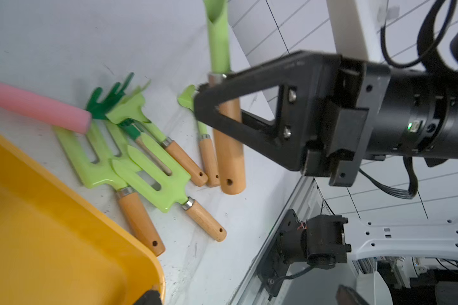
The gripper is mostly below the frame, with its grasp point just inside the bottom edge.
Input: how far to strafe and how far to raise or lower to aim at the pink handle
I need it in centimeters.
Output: Left: 21.4 centimeters; up: 5.5 centimeters.
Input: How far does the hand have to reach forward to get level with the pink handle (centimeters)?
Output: 15.1 centimeters.
